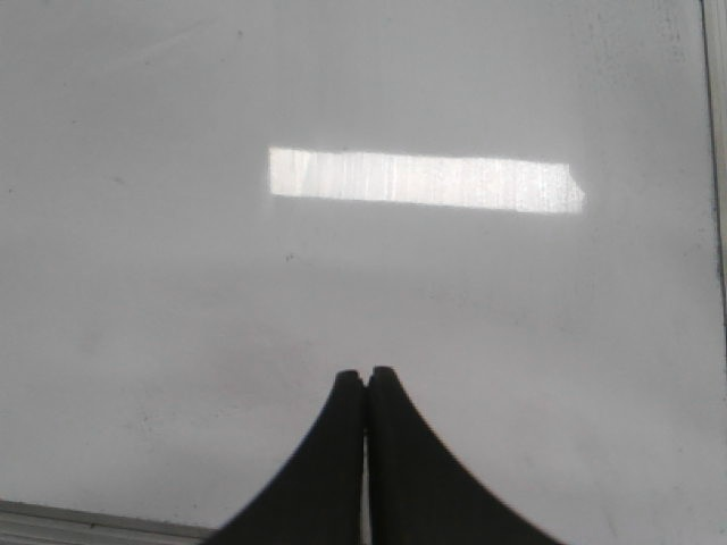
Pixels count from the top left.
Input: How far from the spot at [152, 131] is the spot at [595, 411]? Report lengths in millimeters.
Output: Estimated: 162 millimeters.
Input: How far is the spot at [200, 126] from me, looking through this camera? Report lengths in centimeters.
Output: Looks like 18.5 centimeters.
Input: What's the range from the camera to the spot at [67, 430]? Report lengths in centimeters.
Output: Approximately 15.8 centimeters.
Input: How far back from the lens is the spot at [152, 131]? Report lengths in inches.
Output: I'd say 7.3 inches.
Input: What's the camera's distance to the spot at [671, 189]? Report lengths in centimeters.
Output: It's roughly 17.7 centimeters from the lens.
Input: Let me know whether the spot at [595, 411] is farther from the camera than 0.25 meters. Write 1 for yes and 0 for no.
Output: 0
